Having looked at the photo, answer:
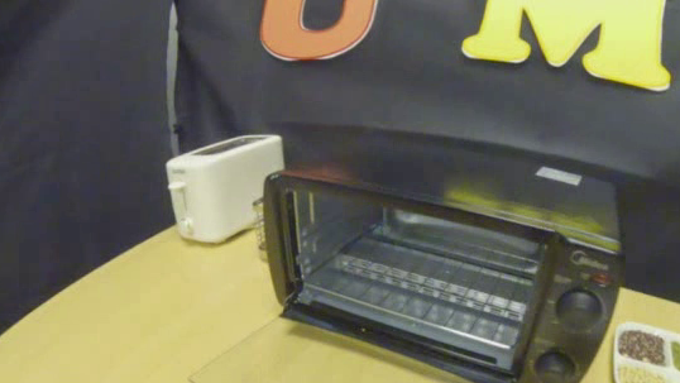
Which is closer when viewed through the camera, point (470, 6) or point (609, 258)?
point (609, 258)

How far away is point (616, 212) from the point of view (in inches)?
12.65

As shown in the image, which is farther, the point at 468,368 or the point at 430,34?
the point at 430,34

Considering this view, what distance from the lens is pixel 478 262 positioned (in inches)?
19.78

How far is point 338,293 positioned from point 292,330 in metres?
0.08

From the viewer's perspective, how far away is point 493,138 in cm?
66.9

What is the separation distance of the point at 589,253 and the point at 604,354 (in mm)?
229

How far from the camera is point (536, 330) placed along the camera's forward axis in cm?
29.6

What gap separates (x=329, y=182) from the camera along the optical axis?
1.290 feet

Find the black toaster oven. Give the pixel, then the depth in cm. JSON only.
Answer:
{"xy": [444, 276], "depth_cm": 47.6}

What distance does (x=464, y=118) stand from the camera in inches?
27.14

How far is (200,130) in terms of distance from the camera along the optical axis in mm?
1018

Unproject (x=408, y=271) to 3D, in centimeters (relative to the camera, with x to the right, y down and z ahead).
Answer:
(8.5, 11.3, 49.1)

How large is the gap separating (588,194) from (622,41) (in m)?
0.40

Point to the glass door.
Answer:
[292, 382]

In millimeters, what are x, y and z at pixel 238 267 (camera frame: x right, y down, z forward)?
(-165, 126, 625)

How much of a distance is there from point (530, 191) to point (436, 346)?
0.20 meters

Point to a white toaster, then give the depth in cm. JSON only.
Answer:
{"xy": [224, 186], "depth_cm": 68.0}

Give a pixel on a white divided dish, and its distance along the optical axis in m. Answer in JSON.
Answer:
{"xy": [673, 373], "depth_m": 0.286}

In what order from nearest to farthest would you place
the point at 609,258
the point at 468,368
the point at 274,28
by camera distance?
the point at 609,258 < the point at 468,368 < the point at 274,28

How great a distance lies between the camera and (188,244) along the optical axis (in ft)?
2.38
